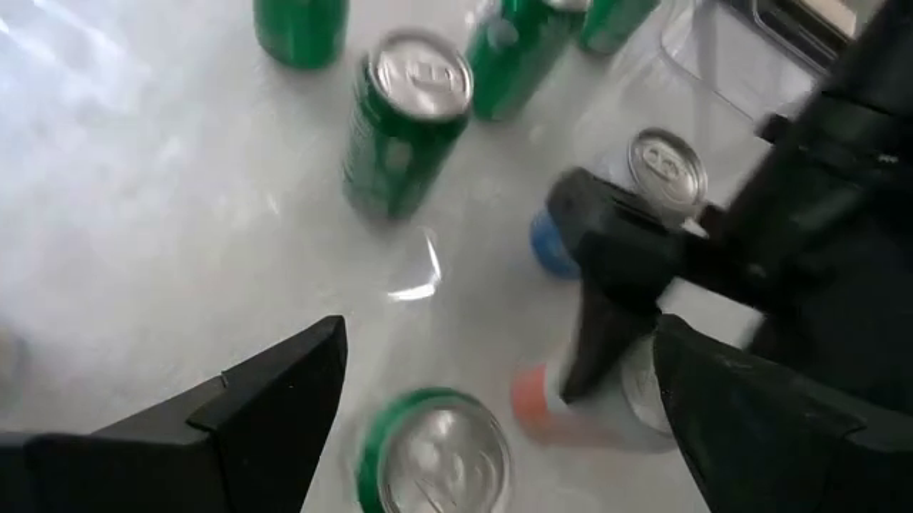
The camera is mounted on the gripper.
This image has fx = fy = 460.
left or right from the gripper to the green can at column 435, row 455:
Left
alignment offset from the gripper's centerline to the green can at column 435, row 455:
Left: 2 centimetres; down: 8 centimetres
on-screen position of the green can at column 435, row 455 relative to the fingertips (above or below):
Below
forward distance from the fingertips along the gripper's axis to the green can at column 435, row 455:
5 centimetres
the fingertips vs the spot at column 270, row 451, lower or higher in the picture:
Higher
